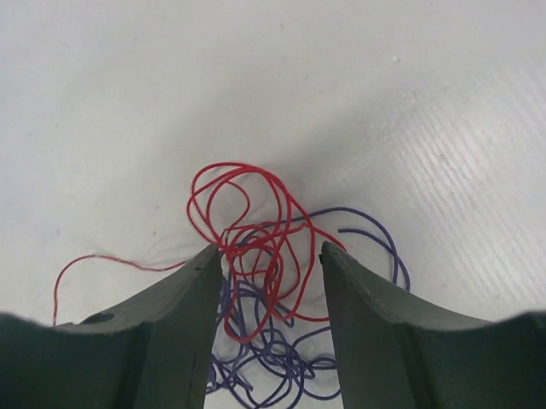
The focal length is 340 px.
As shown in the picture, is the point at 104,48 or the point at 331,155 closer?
the point at 331,155

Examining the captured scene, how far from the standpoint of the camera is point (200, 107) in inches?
7.70

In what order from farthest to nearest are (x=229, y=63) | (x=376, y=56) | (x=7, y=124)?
(x=7, y=124) → (x=229, y=63) → (x=376, y=56)

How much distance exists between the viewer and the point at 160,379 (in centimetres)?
7.1

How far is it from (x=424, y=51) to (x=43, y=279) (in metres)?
0.275

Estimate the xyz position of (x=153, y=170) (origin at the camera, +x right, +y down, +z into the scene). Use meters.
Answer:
(-0.072, -0.021, 0.207)

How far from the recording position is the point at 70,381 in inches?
1.79

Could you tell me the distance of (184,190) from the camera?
202 millimetres

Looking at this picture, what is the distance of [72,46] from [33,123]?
58 mm

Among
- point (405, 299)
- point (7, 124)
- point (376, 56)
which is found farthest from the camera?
point (7, 124)

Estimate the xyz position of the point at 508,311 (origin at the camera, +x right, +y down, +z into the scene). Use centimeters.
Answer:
(11.1, 5.0, 15.8)

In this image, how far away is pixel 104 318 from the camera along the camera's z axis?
74mm

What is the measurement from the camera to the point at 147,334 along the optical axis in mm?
64

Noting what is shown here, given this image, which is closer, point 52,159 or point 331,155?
point 331,155

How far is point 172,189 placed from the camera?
0.204 m

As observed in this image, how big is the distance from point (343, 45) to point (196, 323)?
14.7 centimetres

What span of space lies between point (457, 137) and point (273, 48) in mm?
102

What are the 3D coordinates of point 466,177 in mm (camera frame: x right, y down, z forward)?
(91, -13, 160)

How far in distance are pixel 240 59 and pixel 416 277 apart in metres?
0.147

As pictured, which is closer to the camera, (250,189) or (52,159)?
(250,189)

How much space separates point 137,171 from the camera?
0.688 ft

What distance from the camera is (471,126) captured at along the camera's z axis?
0.518 ft

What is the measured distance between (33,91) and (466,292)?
0.941ft
